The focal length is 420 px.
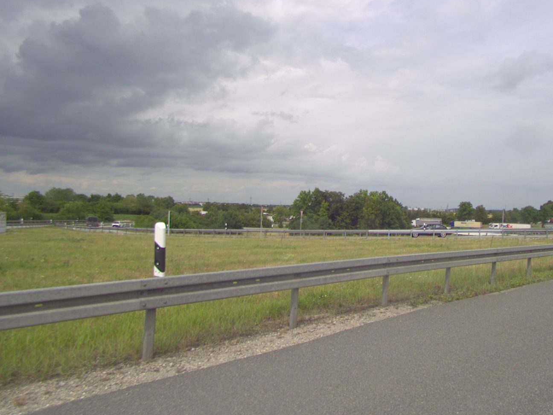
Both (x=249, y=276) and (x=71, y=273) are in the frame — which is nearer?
(x=249, y=276)

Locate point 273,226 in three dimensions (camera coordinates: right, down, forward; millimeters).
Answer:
(-276, 2213, 51365)

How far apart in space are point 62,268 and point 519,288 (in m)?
11.6

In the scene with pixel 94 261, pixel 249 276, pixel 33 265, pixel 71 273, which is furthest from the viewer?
pixel 94 261

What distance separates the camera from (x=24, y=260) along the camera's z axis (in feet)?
43.6

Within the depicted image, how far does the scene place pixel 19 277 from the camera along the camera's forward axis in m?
10.4

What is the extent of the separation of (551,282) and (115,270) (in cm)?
1083

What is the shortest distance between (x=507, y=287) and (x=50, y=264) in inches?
469

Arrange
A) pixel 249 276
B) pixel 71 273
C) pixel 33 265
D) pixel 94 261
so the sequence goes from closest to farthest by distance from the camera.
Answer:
pixel 249 276, pixel 71 273, pixel 33 265, pixel 94 261

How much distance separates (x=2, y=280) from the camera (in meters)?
9.98

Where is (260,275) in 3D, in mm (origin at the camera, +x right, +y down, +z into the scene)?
(-392, 1661, 10841)

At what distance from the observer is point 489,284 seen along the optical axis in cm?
817

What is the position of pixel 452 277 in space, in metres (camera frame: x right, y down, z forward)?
(4.07, 1.55, 9.44)

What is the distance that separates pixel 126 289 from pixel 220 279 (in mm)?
2096

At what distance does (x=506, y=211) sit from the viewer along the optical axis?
45771 mm

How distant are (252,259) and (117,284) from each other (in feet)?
17.5

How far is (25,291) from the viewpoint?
8.74 m

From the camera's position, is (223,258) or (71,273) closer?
(71,273)

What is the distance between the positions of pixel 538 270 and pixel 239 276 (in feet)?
26.1

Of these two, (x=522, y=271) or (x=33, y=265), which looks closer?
(x=522, y=271)

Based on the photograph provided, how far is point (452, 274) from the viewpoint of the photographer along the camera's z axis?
384 inches

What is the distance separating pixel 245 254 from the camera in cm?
1677

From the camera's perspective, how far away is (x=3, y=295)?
8.49 m
